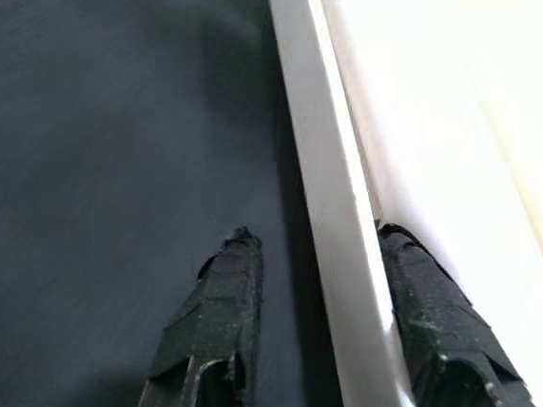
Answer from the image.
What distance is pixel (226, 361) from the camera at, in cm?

I'd estimate 6.3 cm.

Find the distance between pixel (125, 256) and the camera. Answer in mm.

Around 124 mm.

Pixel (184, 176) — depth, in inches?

I'd estimate 5.5 in.

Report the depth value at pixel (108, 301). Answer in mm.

Roughly 116 mm.

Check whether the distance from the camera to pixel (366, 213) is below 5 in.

Yes.

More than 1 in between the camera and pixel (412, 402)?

Yes.

